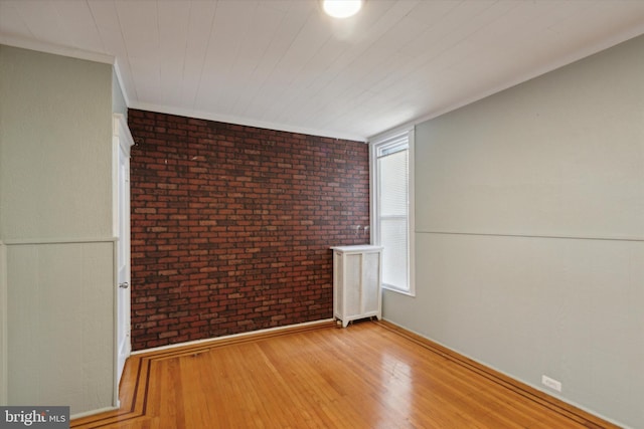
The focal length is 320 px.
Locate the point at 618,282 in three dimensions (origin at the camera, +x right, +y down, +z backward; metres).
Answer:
(2.02, 0.47, -2.19)

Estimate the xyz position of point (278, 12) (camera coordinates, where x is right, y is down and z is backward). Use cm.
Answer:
(-25, -117, -185)

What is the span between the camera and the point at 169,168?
3.44 meters

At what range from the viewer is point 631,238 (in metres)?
2.11

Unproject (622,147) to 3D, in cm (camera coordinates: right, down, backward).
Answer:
(204, -46, -217)

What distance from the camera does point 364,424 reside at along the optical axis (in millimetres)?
2193

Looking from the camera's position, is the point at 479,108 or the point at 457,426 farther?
the point at 479,108

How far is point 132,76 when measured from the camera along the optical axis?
2705mm

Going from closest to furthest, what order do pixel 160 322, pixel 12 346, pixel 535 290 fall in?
1. pixel 12 346
2. pixel 535 290
3. pixel 160 322

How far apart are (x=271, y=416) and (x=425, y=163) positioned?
2.98 m

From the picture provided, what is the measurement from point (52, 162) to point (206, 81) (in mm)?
1319

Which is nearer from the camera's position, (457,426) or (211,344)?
(457,426)

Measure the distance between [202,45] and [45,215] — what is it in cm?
160

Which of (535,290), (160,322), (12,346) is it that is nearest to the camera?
(12,346)

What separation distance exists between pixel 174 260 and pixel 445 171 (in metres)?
3.10

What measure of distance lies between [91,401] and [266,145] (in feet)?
9.59

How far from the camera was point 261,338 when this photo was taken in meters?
3.73

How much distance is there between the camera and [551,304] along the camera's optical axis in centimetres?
255

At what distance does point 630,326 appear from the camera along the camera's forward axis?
6.98 ft

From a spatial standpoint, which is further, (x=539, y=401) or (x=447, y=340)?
(x=447, y=340)

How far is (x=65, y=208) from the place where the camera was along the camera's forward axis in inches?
88.9

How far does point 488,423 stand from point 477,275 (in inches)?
52.1

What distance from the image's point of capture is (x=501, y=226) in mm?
2918
